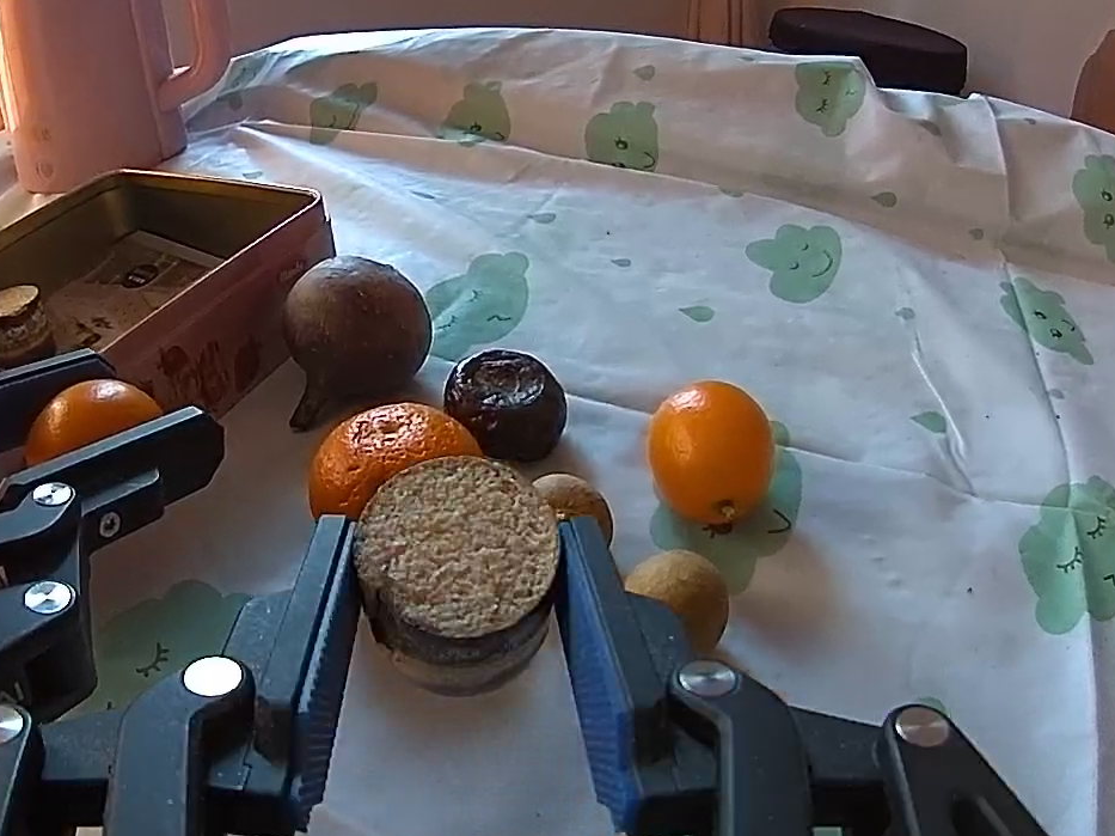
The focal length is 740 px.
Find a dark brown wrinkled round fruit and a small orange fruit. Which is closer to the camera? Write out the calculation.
Dark brown wrinkled round fruit: at (500, 392), depth: about 21.1 cm
Small orange fruit: at (95, 409), depth: about 14.6 cm
Comparison: 14.6 < 21.1
Closer: small orange fruit
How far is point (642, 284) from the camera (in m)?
0.298
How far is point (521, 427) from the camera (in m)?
0.208
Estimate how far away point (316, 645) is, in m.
0.086
